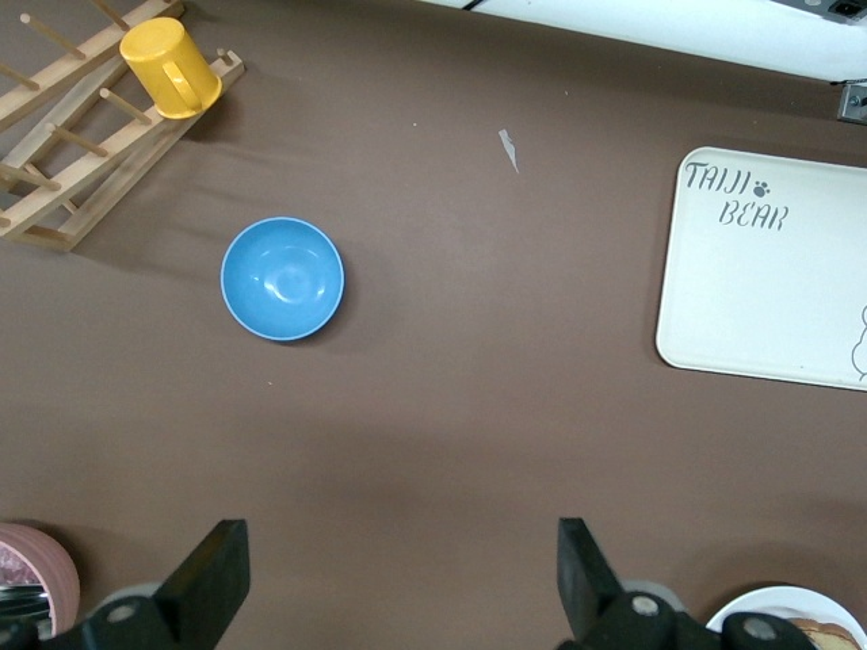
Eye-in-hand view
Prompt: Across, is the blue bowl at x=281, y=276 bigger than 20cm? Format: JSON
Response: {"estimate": false}

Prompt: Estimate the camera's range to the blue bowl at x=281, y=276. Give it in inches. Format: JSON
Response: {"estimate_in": 23.9}

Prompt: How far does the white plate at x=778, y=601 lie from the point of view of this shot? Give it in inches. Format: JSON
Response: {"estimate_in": 24.4}

